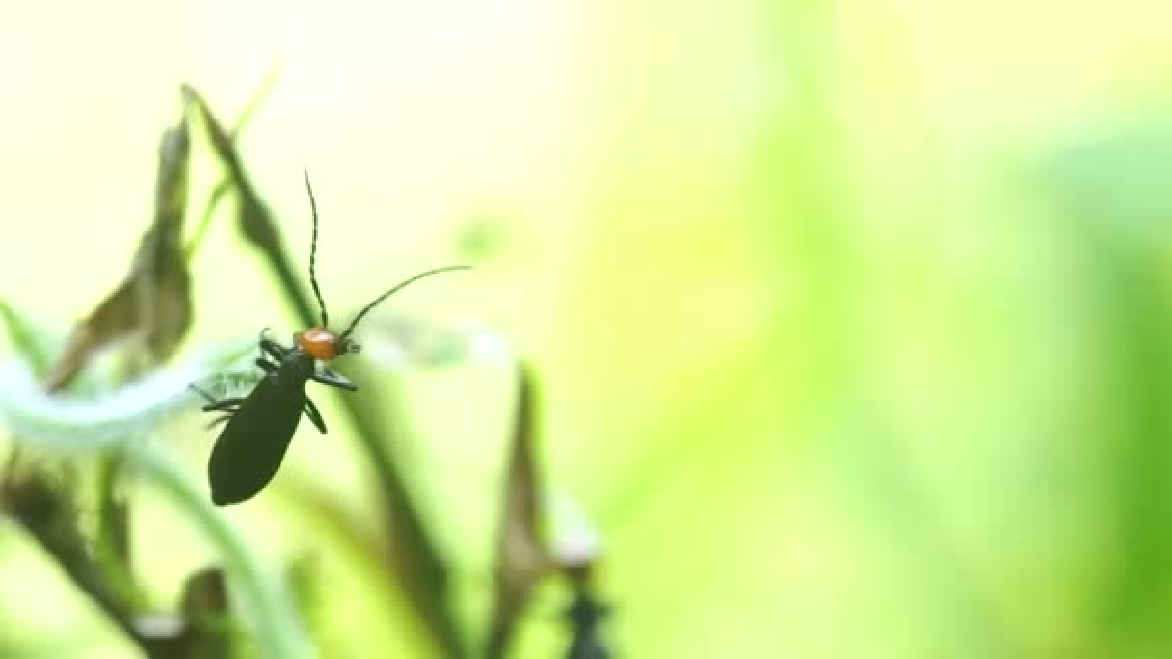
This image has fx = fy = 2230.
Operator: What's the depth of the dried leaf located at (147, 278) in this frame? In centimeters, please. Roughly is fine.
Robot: 16
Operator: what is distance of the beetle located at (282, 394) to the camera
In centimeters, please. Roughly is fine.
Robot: 17
